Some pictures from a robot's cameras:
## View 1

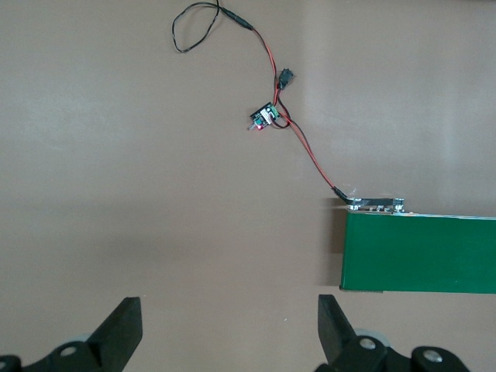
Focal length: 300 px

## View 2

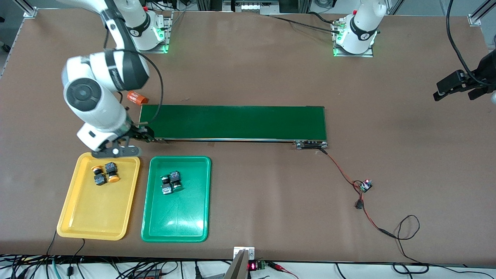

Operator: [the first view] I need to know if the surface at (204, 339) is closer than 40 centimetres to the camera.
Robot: no
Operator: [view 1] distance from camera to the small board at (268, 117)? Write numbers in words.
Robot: fifty-nine centimetres
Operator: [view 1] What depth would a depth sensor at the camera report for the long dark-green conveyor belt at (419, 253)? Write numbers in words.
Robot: fifty-seven centimetres
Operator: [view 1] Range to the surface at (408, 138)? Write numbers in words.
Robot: sixty-one centimetres
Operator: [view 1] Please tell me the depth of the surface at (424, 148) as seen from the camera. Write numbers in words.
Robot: sixty-two centimetres
